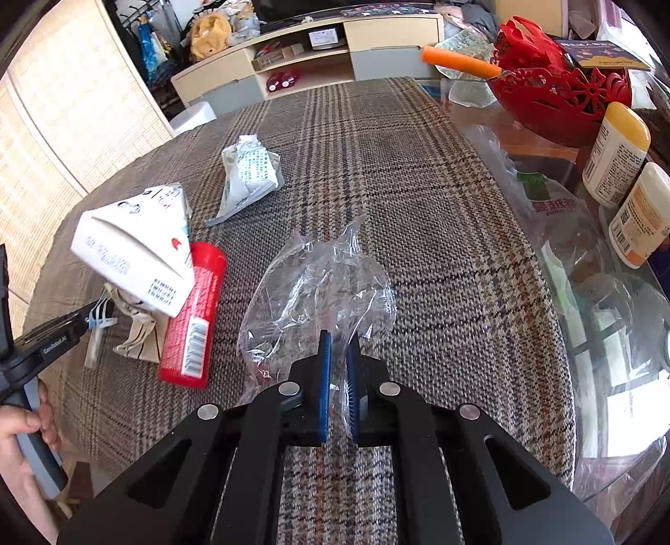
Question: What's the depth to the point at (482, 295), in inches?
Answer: About 5.2 in from the camera.

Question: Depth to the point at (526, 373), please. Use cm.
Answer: 10.2 cm.

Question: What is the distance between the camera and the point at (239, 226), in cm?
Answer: Approximately 20.0 cm.

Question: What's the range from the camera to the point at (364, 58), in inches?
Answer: I'd estimate 37.9 in.

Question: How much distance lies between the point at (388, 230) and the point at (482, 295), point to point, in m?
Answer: About 0.074 m.

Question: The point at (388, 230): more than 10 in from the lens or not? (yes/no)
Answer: No

